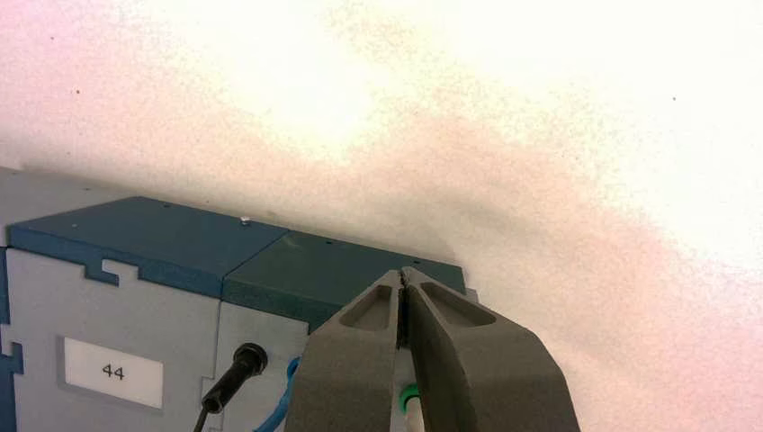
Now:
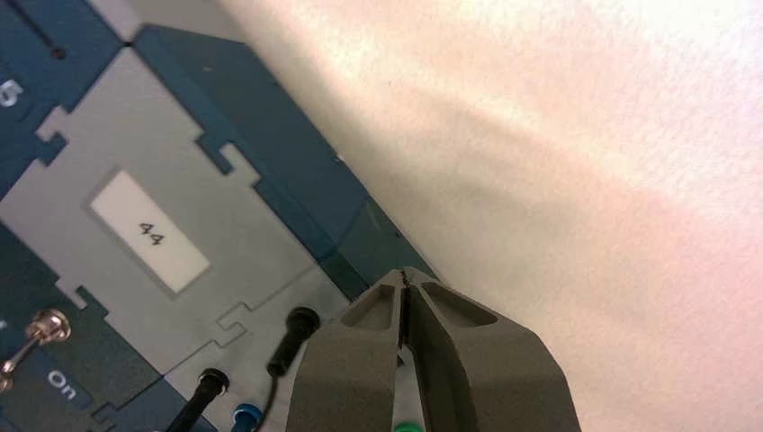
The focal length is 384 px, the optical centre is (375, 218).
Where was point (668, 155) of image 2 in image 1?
[658, 373]
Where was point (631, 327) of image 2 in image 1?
out of view
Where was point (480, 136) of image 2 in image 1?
hidden
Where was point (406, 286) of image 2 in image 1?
on the gripper
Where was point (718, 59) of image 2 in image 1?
[697, 307]
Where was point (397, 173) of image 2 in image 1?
hidden
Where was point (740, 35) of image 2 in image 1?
[713, 292]
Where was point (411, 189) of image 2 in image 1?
hidden
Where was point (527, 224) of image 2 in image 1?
hidden
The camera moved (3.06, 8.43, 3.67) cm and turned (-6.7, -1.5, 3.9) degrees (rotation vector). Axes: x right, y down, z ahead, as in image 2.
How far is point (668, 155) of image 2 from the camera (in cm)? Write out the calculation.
Same point in image 1: (658, 373)
Lens distortion: small
Corrected for the turn = (658, 373) rotated by (6.7, 1.5, -3.9) degrees = (671, 306)
Parallax in y = 306 - 155 = 151 px
Pixels from centre = 306 - 218 = 88 px
Depth = (focal length * move down - pixels from centre * move ahead) / parallax = (384 * 8.43 - 88 * 3.67) / 151 = (3237.12 - 322.96) / 151 = 2914.16 / 151 = 19.3 cm
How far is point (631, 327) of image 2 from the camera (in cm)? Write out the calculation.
Same point in image 1: out of view, so can't triangulate
Depth by eye: about 22.1 cm
